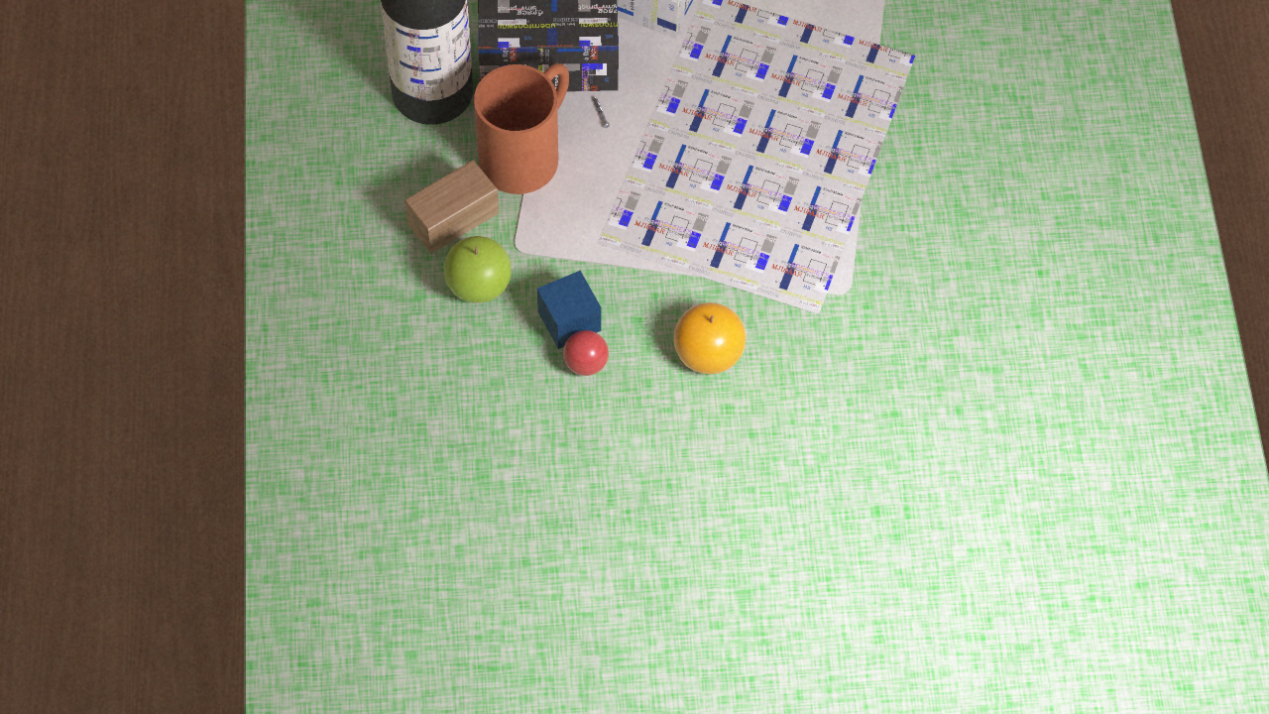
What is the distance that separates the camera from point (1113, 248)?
2.334 meters

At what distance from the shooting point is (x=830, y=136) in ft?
7.819

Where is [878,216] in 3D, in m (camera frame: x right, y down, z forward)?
(0.222, -0.128, 2.345)

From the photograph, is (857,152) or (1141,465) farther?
(857,152)

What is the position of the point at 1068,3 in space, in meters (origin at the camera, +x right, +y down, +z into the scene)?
(0.414, -0.337, 2.462)

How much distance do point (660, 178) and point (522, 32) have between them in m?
0.182

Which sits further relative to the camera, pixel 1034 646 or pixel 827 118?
pixel 827 118

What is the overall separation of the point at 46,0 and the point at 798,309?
1.393 meters

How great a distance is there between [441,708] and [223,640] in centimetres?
81.7

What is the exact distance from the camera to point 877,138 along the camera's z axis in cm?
238.3

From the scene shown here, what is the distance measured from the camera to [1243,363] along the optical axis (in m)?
2.280

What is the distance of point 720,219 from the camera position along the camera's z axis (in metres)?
2.339

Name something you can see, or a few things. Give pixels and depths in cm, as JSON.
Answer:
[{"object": "mug", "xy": [519, 110], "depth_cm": 235.4}, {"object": "box", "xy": [552, 39], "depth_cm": 234.2}]

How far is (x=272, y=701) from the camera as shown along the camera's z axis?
211.6 cm

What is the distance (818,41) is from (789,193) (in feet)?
0.566

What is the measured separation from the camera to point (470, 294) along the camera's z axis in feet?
7.419

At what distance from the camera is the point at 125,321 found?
3.064 metres
